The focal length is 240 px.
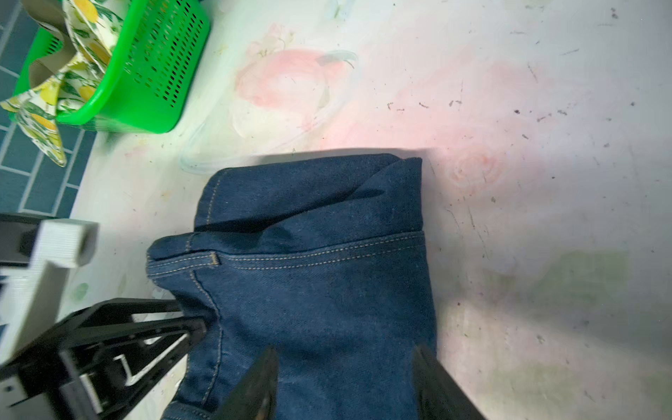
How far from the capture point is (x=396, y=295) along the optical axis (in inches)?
6.04

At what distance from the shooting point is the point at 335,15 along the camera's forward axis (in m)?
0.287

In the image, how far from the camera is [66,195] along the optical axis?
48.5cm

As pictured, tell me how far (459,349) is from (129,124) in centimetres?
45.7

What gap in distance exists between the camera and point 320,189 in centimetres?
20.3

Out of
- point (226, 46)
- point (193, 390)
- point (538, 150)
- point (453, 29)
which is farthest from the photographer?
point (226, 46)

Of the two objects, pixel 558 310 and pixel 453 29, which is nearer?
pixel 558 310

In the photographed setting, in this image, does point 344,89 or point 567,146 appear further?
point 344,89

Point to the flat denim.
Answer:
[309, 254]

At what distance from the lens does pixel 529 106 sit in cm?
18.0

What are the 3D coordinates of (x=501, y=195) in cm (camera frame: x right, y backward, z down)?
(12.1, -17.3, -1.0)

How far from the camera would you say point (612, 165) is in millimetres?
152

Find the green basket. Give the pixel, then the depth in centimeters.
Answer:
(151, 72), 31.7 centimeters

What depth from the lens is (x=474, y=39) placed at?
21.0cm

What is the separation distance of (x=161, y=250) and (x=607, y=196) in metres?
0.326

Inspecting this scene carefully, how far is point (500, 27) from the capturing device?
203mm

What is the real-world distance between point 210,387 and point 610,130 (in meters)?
0.339

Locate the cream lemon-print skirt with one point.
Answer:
(45, 102)

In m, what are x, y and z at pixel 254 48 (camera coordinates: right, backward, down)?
(-0.114, -0.338, -0.209)

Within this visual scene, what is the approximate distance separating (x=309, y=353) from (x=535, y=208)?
0.184 meters
